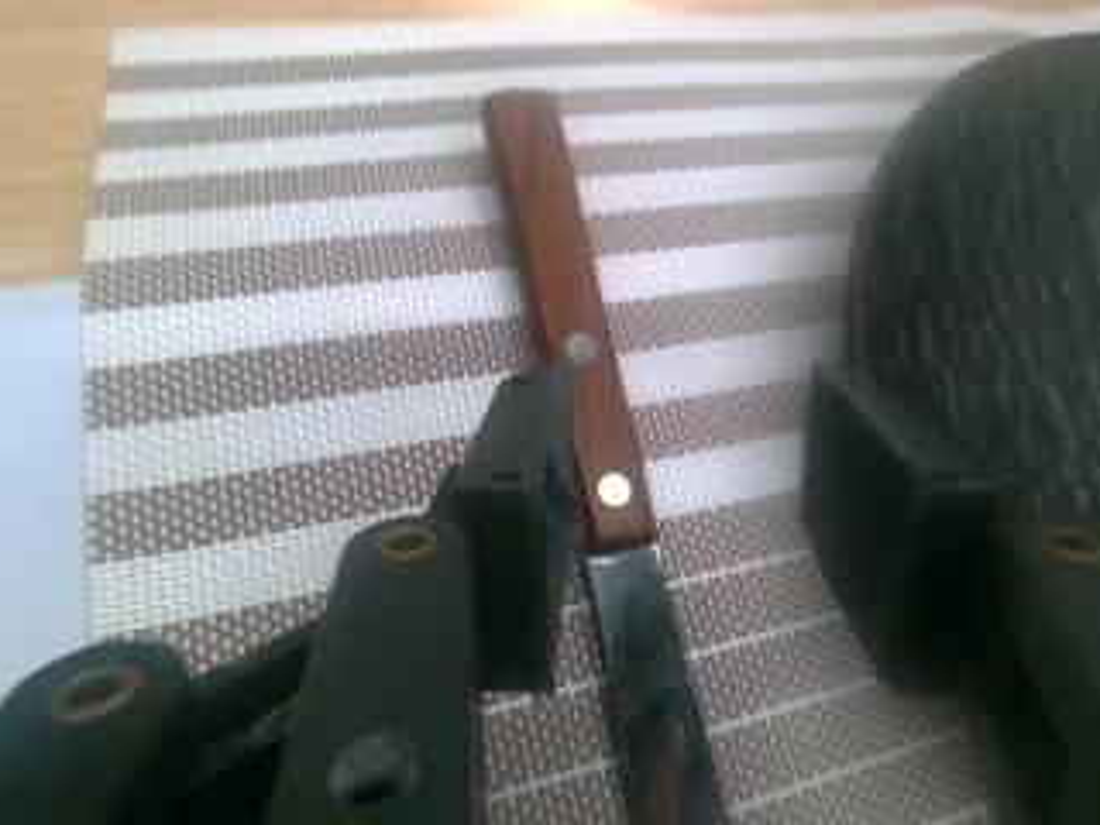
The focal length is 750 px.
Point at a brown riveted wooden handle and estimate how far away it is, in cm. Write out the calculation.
Location: (520, 128)
Edge pixels: (537, 327), (604, 310)
Span in the image = sqrt((604 - 537)**2 + (327 - 310)**2) = 69 px
Physical span ~ 1.3 cm
Depth = focal length * physical span / span in the image = 750 * 1.3 / 69 = 14.1 cm
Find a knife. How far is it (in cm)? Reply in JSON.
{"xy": [668, 764], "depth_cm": 12.0}
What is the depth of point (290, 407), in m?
0.132
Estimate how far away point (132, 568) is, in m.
0.117
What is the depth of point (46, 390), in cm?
12.5
